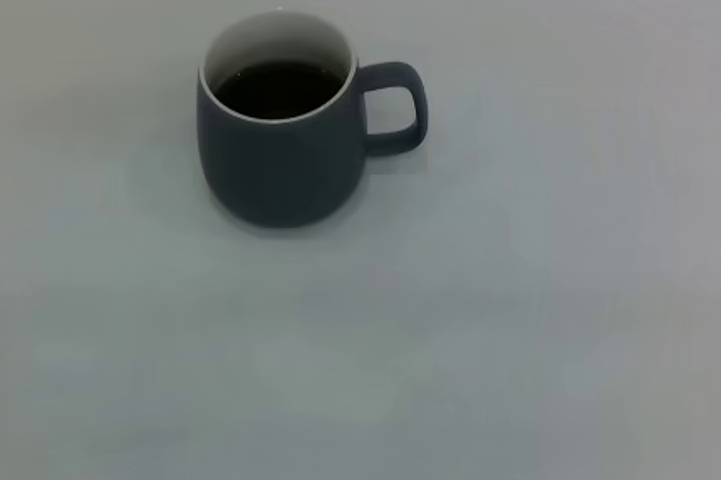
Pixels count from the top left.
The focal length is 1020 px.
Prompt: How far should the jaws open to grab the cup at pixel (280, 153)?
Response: Looks like 105 mm.

